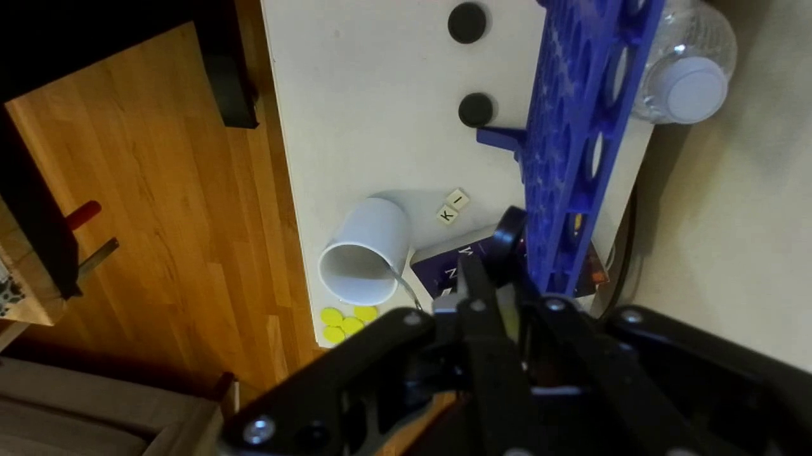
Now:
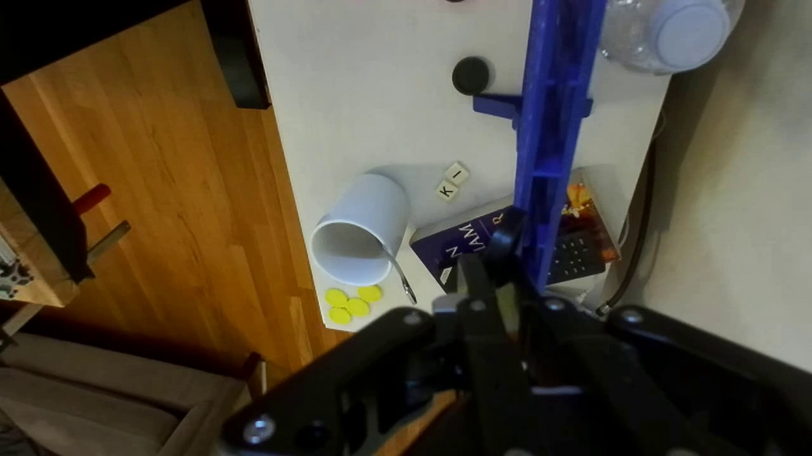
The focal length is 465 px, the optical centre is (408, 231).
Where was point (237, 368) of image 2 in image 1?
[209, 388]
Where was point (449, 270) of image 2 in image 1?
[449, 289]
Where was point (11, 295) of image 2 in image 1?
[2, 313]
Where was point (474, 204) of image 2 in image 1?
[473, 228]
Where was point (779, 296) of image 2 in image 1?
[759, 316]
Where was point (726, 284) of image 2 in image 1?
[708, 305]
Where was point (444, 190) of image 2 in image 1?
[445, 214]
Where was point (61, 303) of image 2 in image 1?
[50, 321]
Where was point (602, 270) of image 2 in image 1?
[592, 291]
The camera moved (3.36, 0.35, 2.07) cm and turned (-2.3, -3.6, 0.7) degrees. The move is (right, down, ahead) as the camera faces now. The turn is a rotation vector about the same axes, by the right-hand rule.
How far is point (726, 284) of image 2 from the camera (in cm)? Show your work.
In image 1: (708, 305)
Lens distortion: small
With the camera's turn undone = (708, 305) rotated by (2.3, 3.6, -0.7) degrees = (750, 285)
Parallax in x = 750 − 726 = 24 px
Pixels from centre = 750 − 408 = 342 px
Depth = (focal length × move right − pixels from centre × move ahead) ÷ parallax = (465 × 3.36 − 342 × 2.07) ÷ 24 = (1562.4 − 707.94) ÷ 24 = 854.46 ÷ 24 = 35.6 cm
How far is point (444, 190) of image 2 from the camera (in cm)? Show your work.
In image 1: (445, 214)
Lens distortion: small
With the camera's turn undone = (445, 214) rotated by (2.3, 3.6, -0.7) degrees = (474, 194)
Parallax in x = 474 − 444 = 30 px
Pixels from centre = 474 − 408 = 66 px
Depth = (focal length × move right − pixels from centre × move ahead) ÷ parallax = (465 × 3.36 − 66 × 2.07) ÷ 30 = (1562.4 − 136.62) ÷ 30 = 1425.78 ÷ 30 = 47.5 cm
